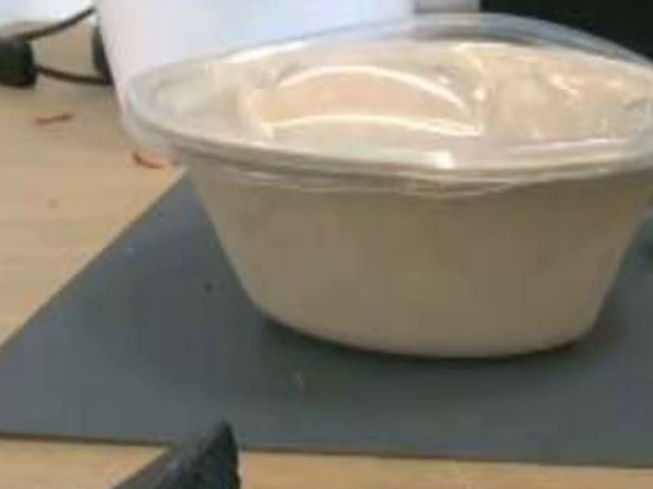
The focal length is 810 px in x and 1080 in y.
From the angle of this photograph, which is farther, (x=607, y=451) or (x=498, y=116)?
(x=498, y=116)

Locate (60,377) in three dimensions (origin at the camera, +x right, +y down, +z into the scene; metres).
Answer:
(-0.090, 0.035, 0.302)

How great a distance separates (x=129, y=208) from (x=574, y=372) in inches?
10.14

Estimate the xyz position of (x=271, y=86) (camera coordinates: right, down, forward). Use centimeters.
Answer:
(-2.0, -4.7, 33.9)

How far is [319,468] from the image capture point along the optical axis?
243 millimetres

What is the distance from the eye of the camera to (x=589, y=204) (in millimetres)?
238

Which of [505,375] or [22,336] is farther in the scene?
[22,336]

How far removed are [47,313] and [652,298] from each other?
0.243 metres

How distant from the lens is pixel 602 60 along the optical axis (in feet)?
1.065

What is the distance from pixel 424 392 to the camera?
0.269 meters

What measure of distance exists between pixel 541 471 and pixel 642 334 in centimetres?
8.5

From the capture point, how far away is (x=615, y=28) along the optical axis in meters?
0.690

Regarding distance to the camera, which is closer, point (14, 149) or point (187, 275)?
point (187, 275)

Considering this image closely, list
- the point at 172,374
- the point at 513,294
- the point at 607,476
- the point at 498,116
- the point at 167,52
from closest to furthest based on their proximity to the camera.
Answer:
1. the point at 607,476
2. the point at 513,294
3. the point at 172,374
4. the point at 498,116
5. the point at 167,52

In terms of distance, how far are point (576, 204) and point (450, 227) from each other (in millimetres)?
39

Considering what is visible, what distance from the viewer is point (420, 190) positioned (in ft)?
0.744

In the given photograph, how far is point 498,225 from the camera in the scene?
0.240m

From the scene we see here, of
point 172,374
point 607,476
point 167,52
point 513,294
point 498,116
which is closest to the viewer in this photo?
point 607,476

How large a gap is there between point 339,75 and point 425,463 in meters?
0.148

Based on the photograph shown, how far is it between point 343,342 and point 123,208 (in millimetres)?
192

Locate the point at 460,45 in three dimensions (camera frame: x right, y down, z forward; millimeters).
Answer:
(59, -65, 354)

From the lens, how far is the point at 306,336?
31.0 centimetres

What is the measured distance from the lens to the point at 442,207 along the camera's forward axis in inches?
9.43
